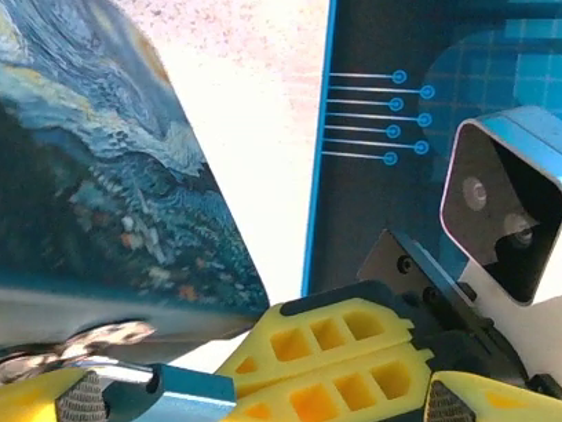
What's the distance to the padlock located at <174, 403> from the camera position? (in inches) 5.0
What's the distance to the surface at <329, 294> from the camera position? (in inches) 6.7
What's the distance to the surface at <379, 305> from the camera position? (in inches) 6.6
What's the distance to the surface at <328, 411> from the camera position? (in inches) 5.6
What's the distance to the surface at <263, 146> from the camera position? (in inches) 20.8
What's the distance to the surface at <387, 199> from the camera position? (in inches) 29.6
